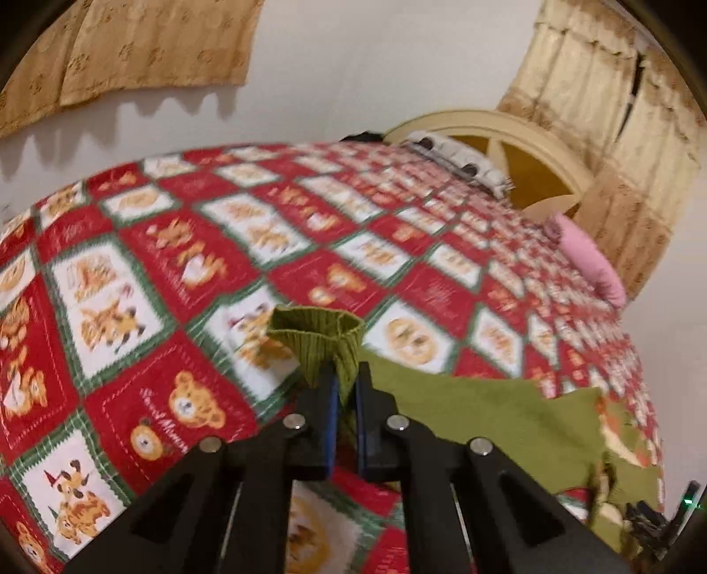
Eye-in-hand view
How far away does the spot at pixel <139, 217> sit from the point where this was shot in centimetres?
Answer: Maybe 23.1 centimetres.
Between the spot at pixel <446, 109> and the spot at pixel <465, 438>, what's closest to the camera?
Answer: Closer: the spot at pixel <465, 438>
How far is the spot at pixel <435, 156> from the spot at pixel <359, 495> in centimetres?
Answer: Close to 147.4 centimetres.
What's the distance to the spot at pixel <511, 161> from the camera position in centimetres?
Answer: 125.5 centimetres, roughly.
How far off is the spot at pixel <399, 452> from the spot at pixel <465, 438> in centimetres?
Answer: 14.6 centimetres
So how far is the spot at pixel <446, 109> from the spot at pixel <511, 161> in centimetres?
Answer: Looks like 53.4 centimetres.
Where along the depth axis is the spot at pixel <435, 156>, counting from the camera in centimetres?
Answer: It's roughly 122.4 centimetres from the lens.
camera to the spot at pixel <359, 495> distance pls
Use centimetres.
Answer: Close to 12.7 centimetres.
